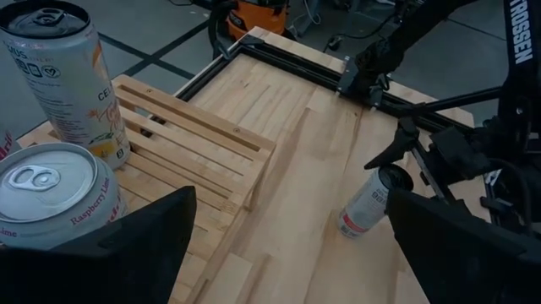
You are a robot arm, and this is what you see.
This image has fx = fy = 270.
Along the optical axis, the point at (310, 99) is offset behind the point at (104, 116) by 48.9 cm.
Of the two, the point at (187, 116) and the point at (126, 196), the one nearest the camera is the point at (126, 196).
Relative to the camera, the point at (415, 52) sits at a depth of 295.8 cm.
